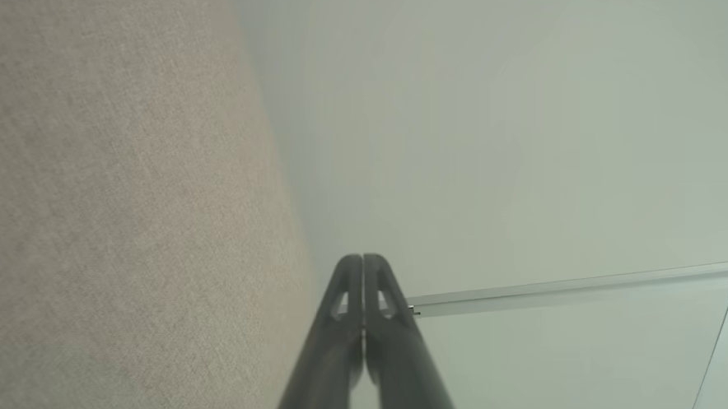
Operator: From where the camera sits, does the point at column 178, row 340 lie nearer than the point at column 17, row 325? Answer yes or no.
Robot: no
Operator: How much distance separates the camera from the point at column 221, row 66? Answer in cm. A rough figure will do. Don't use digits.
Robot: thirty-three centimetres
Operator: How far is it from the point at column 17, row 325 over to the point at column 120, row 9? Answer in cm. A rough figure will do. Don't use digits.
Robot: sixteen centimetres
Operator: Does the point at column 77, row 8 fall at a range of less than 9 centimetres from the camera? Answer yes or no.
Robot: no
